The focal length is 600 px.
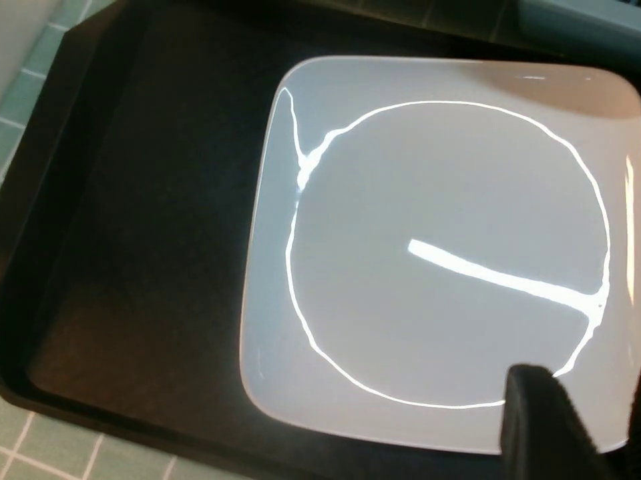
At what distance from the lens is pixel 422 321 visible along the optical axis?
36.9 cm

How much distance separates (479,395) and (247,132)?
8.97 inches

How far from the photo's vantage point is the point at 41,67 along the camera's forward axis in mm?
454

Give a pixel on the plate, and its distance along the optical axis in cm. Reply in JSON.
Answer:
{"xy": [445, 253], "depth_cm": 37.7}

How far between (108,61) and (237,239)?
0.489 feet

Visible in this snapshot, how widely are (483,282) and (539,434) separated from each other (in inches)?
11.50

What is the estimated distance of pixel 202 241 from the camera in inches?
15.82

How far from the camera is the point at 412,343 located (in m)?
0.37

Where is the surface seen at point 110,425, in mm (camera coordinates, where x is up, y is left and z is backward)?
(-113, 127, -380)

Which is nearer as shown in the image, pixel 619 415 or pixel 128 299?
pixel 619 415

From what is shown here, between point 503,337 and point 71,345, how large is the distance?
27.0 cm

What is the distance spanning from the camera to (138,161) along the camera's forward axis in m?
0.42

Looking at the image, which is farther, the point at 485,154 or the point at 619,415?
the point at 485,154

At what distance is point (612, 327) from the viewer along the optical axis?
0.35m

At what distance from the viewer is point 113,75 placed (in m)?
0.43

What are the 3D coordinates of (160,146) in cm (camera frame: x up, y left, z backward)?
(6.3, 10.7, -42.1)

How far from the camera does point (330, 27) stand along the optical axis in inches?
16.72

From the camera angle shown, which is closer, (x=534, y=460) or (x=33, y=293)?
(x=534, y=460)
